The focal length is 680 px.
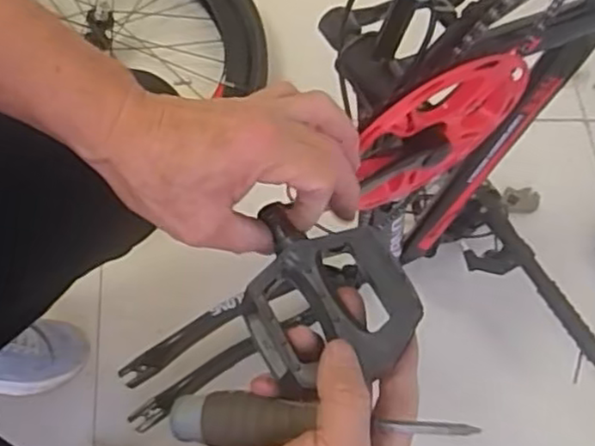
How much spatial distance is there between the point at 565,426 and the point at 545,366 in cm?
8.3

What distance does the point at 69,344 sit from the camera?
878 millimetres

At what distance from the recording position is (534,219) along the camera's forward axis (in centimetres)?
108.4

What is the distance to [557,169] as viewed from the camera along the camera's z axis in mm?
1117

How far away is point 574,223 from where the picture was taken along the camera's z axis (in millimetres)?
1080

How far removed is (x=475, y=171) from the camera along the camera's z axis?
799 mm

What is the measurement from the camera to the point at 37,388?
0.85m

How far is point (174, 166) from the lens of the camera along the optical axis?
350mm

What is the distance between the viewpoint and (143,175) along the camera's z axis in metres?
0.35

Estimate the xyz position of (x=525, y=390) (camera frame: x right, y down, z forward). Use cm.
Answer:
(30.1, 22.6, 95.7)

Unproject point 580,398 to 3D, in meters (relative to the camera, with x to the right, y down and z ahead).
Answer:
(0.369, 0.233, 0.950)

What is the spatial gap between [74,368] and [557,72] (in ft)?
2.18

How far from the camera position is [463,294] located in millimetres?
1041

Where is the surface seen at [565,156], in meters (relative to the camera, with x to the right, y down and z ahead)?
(0.414, -0.103, 1.128)

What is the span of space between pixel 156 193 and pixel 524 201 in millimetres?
847
